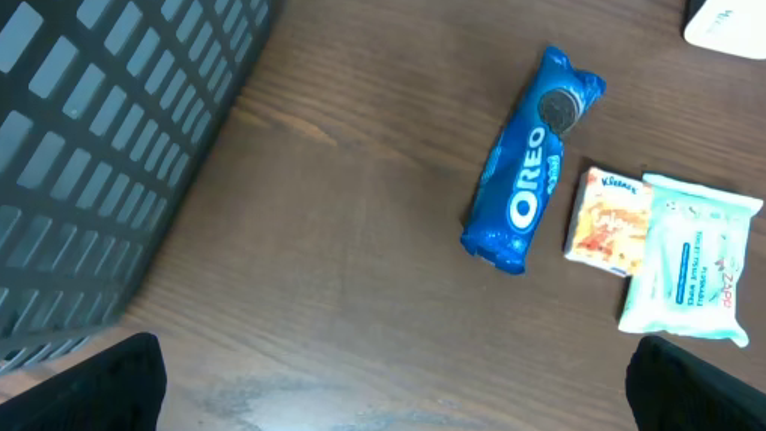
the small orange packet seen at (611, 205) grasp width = 5.2 cm
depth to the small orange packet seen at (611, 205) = 36.9 cm
